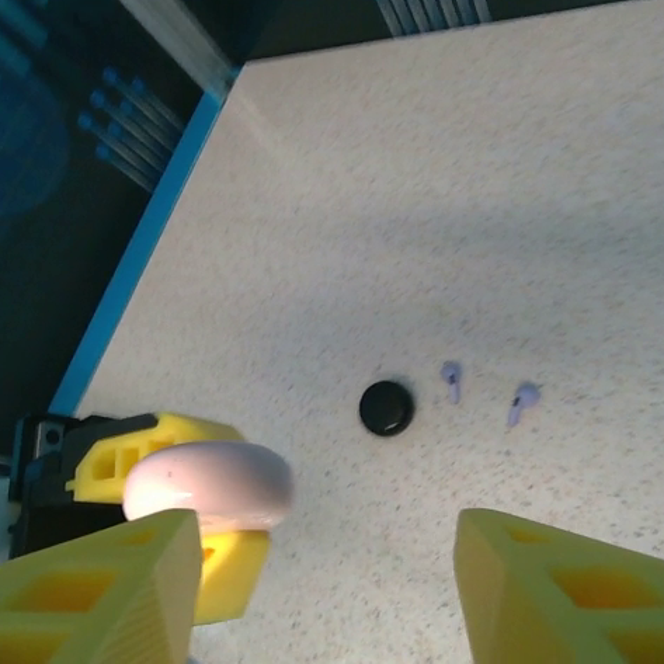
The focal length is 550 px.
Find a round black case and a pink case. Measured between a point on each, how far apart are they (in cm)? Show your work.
Round black case: at (386, 409), depth ≈ 45.9 cm
Pink case: at (209, 485), depth ≈ 14.3 cm
Gap in the image plane ≈ 8.8 cm
Depth gap = 45.9 - 14.3 = 31.6 cm
Straight-line distance = sqrt(gap in the image plane^2 + depth gap^2) = sqrt(8.8^2 + 31.6^2) = 32.8 cm
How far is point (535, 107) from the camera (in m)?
0.524
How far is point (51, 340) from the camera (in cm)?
74.4
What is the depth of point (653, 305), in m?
0.402
